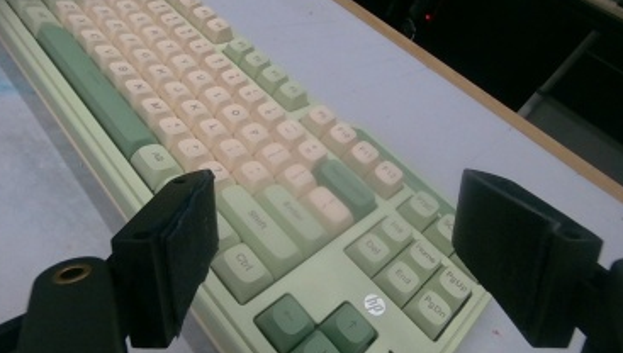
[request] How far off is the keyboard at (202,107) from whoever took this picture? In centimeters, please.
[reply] 21.5
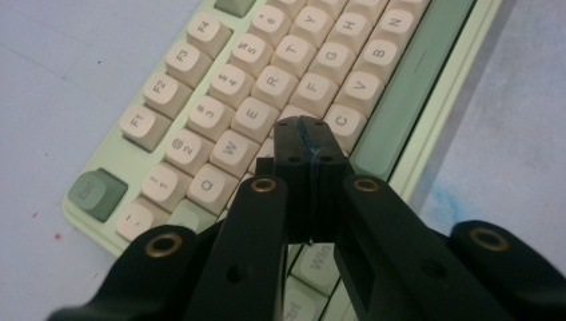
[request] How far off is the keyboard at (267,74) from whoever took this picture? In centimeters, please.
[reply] 13.7
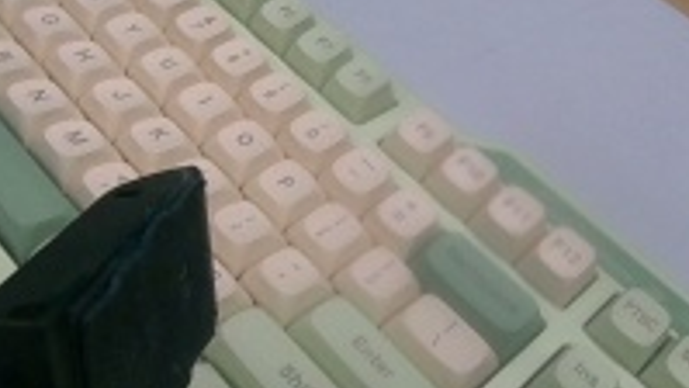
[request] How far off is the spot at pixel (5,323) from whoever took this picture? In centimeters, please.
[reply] 6.6
